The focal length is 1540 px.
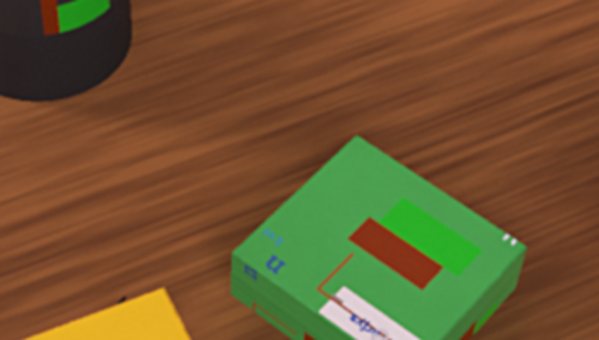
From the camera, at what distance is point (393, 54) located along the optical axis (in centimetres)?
66.0

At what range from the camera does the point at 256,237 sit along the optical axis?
1.843 feet

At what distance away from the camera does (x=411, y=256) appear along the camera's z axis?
56.0 centimetres

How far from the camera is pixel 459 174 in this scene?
62.1 centimetres
